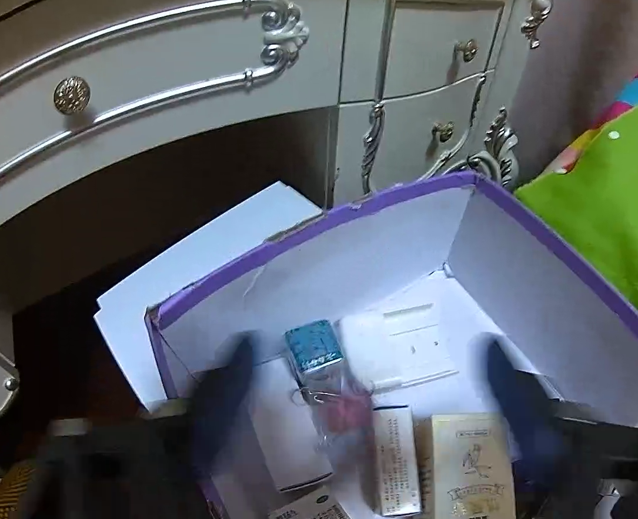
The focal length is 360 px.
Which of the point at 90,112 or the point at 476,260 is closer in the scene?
the point at 90,112

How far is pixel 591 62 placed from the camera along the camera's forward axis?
1.499 ft

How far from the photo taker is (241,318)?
0.217 metres

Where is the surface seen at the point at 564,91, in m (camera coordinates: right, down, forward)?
(0.472, -0.329, 0.536)

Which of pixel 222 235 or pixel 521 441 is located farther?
pixel 222 235

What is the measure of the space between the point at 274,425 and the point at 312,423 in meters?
0.026

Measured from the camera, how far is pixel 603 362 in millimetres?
191

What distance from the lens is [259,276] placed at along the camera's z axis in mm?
208

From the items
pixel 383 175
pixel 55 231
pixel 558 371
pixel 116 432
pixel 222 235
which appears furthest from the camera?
pixel 55 231

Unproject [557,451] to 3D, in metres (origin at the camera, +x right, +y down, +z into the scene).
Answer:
(0.057, 0.049, 0.066)

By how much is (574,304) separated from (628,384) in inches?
2.98

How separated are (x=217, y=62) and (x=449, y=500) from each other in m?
0.330

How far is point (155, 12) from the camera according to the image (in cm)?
18.6

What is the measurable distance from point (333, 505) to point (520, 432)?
14.2cm

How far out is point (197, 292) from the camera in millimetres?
184

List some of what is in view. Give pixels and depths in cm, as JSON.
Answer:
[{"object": "pink binder clip", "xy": [342, 415], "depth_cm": 23.6}]

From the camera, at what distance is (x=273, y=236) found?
20.5 centimetres

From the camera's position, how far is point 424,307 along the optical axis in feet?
0.958
